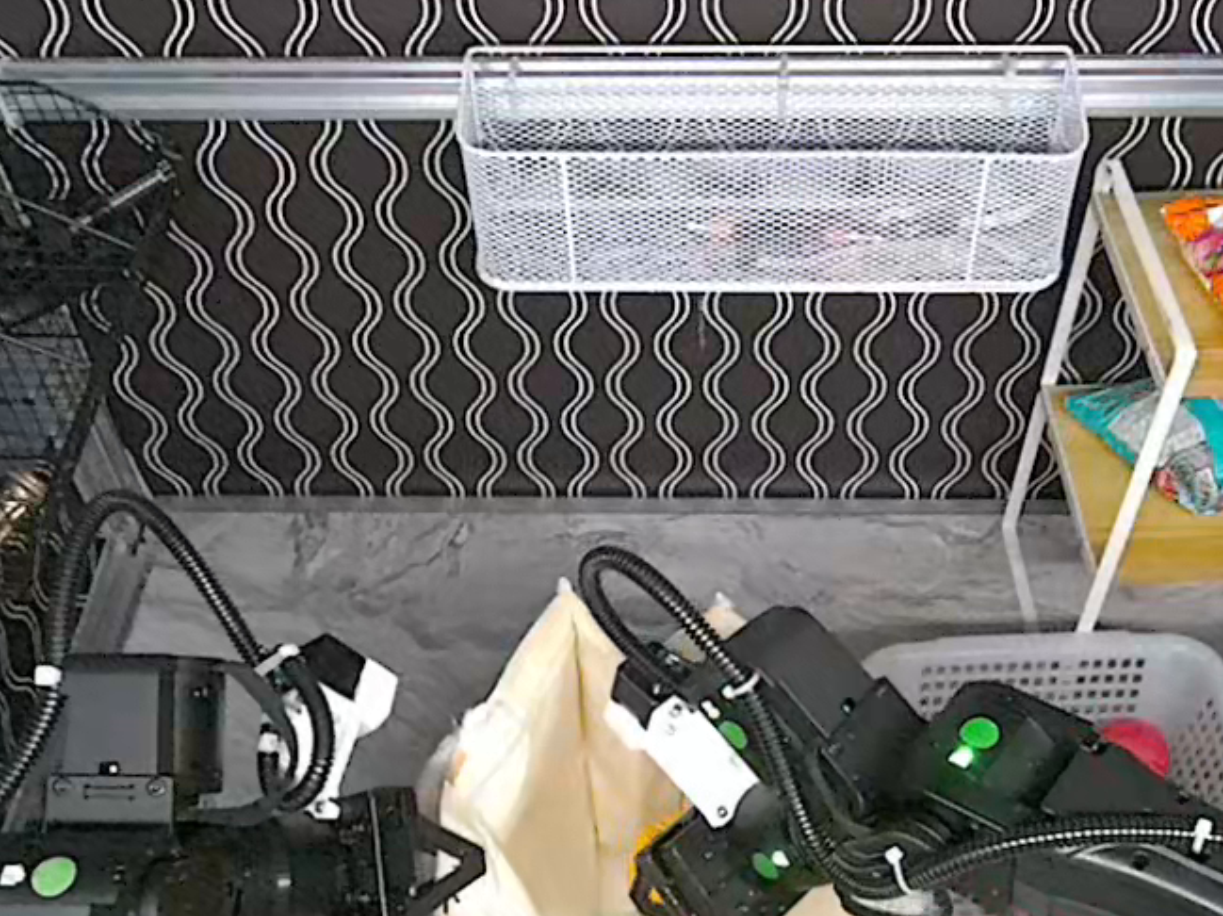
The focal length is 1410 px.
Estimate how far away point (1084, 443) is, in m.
1.06
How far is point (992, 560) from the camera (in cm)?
119.7
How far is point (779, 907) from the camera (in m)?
0.69
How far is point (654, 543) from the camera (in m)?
1.21
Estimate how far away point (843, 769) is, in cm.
58.4
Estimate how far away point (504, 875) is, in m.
0.75
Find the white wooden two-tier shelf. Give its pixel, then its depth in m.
(1163, 296), 0.848 m
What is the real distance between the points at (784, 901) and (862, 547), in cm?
55.0
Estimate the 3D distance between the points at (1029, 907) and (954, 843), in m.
0.04
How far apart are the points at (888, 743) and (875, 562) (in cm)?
62.2
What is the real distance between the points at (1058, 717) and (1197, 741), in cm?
48.1
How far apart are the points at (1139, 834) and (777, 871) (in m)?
0.20
